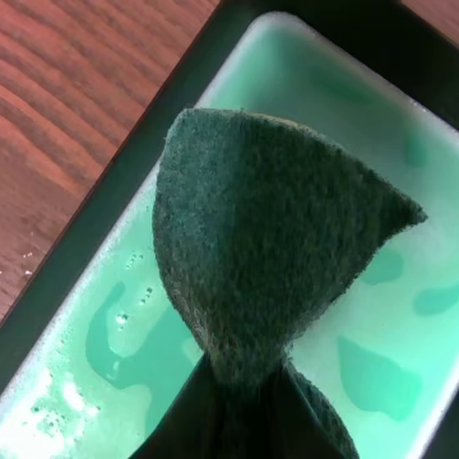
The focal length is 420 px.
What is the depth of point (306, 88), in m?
0.190
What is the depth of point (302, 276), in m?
0.083
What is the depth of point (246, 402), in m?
0.077
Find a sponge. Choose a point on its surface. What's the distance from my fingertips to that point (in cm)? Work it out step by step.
Where the fingertips would meet: pixel (236, 376), depth ≈ 9.5 cm
Sponge: pixel (278, 216), depth ≈ 8.4 cm
Forward = object depth − fingertip depth = 8.4 − 9.5 = -1.1 cm
Right of the fingertips ≈ 0.9 cm
Down from the fingertips ≈ -3.7 cm
Straight-line distance = √(forward² + right² + down²) = √((-1.1)² + 0.9² + (-3.7)²) = 4.0 cm
